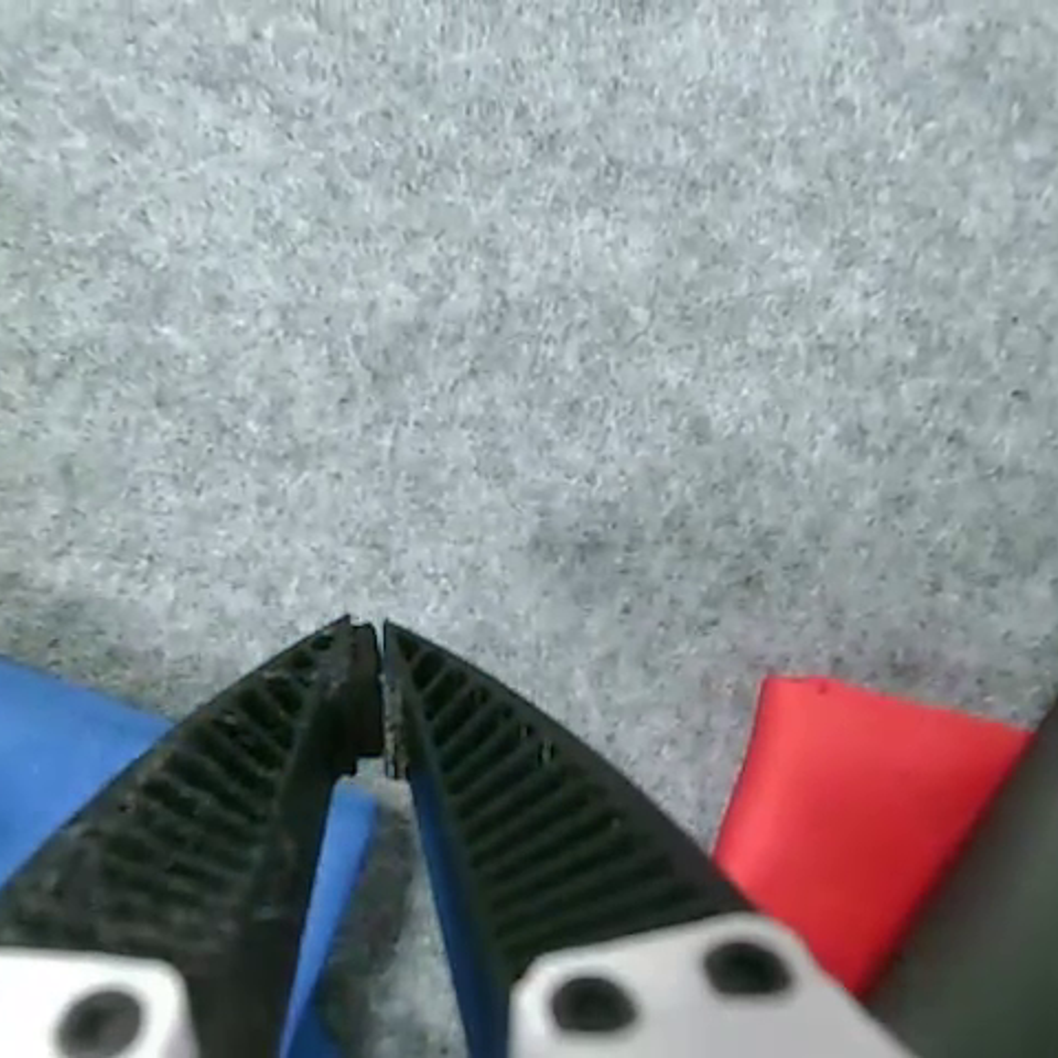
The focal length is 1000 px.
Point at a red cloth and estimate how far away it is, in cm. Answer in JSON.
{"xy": [865, 787], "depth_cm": 15.0}
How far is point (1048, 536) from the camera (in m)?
0.16
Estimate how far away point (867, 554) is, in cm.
15.9
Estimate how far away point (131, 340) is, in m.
0.16
